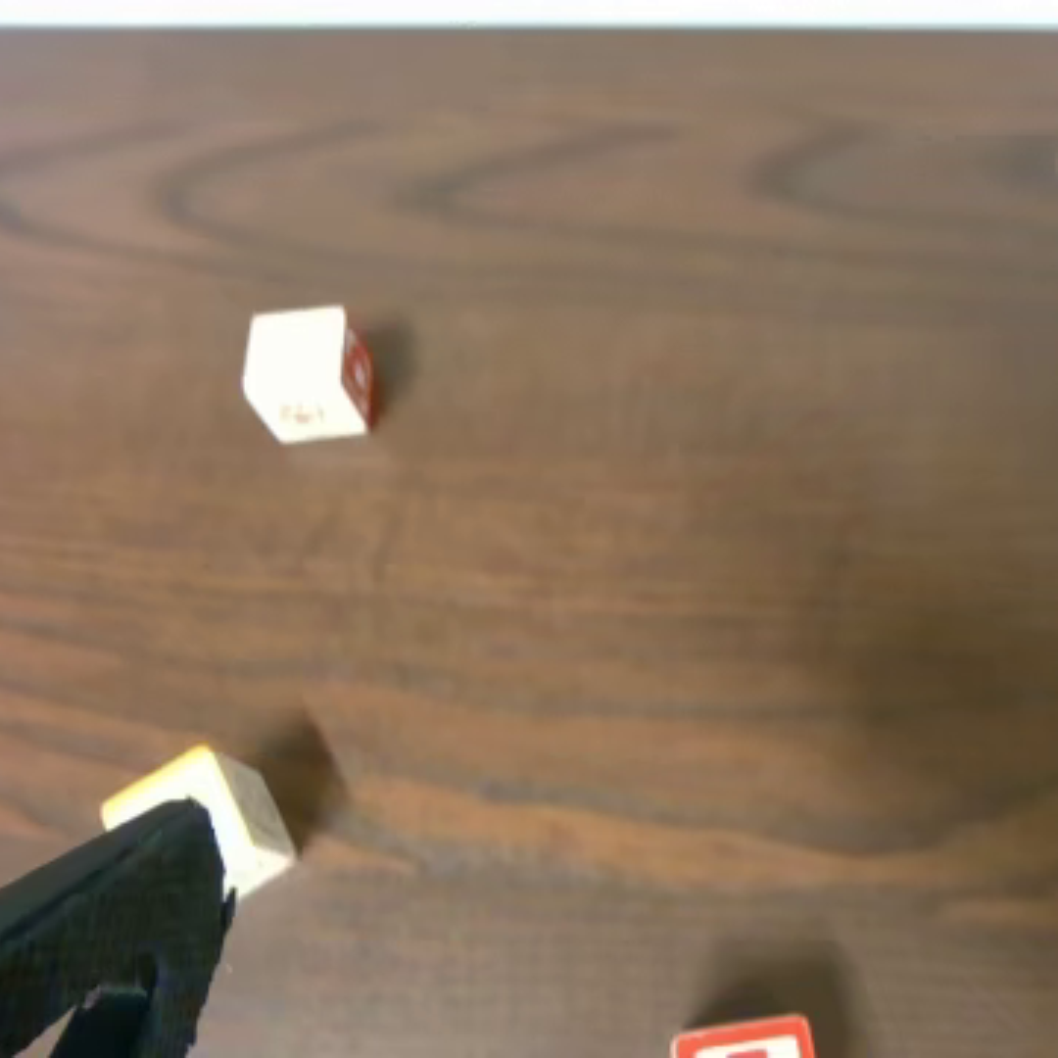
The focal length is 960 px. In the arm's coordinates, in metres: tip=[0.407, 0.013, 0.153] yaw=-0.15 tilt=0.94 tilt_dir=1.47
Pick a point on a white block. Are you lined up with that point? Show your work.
White block: at (310, 362)
Spot straight below the gripper: (715, 982)
Offset right in the picture ≈ -0.123 m
Offset up in the picture ≈ 0.172 m
Picture right, in the arm's axes = (cos(yaw), sin(yaw)) = (cos(-0.15), sin(-0.15)) = (0.989, -0.149)
Picture up, in the arm's axes = (-sin(yaw), cos(yaw)) = (0.149, 0.989)
Move = offset right × picture right + offset up × picture up = -0.123 × (0.989, -0.149) + 0.172 × (0.149, 0.989) = (-0.096, 0.188) m
Target = tip + move = (0.407, 0.013) + (-0.096, 0.188) = (0.311, 0.201) m
Length of the move = √((-0.096)² + 0.188²) = 0.211 m
Lined up (within 0.02 m)? 0.211 ≥ 0.02, so no
